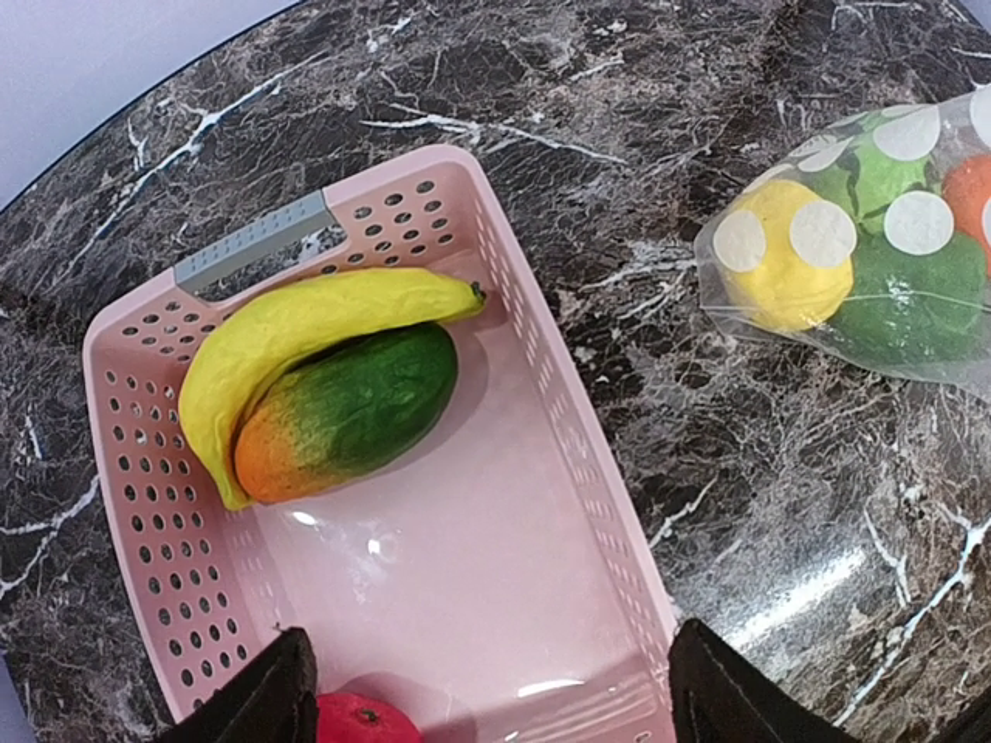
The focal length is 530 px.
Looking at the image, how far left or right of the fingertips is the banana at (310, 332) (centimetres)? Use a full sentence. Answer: Taken left-right from the claw, the banana at (310, 332) is located 7.7 centimetres to the left.
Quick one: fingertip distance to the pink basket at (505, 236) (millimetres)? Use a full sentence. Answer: The pink basket at (505, 236) is located 148 millimetres from the end effector's fingertips.
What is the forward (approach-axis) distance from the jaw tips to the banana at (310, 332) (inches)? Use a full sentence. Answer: The banana at (310, 332) lies ahead of the gripper tips, along the gripper axis, by 5.7 inches.
